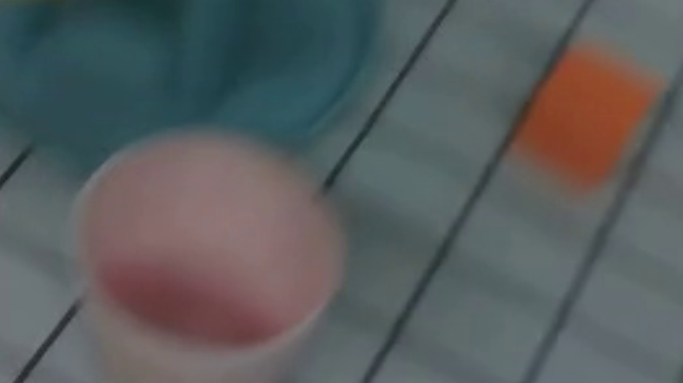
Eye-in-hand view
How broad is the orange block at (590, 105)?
Around 0.036 m

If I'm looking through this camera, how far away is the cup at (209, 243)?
Around 0.507 m

